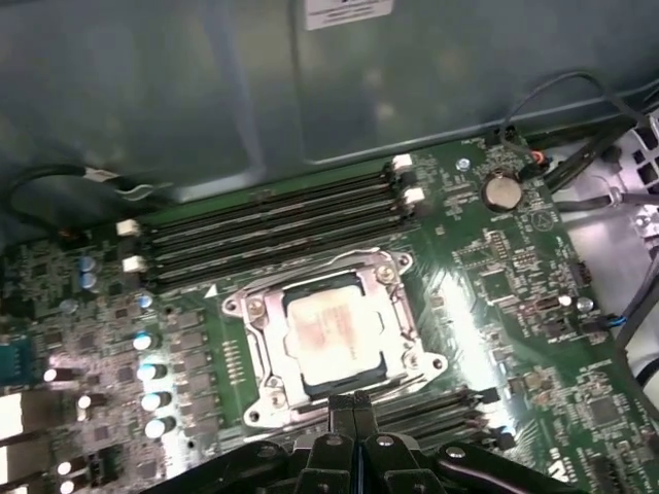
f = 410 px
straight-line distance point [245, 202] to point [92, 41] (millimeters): 113
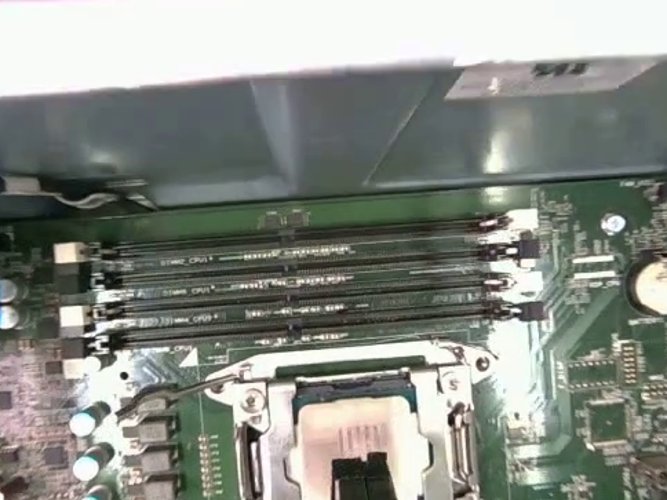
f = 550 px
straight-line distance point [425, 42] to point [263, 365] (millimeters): 158
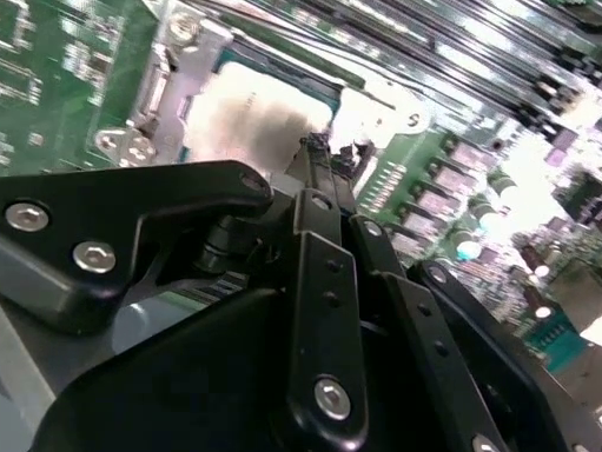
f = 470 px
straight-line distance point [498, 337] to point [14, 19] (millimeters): 169
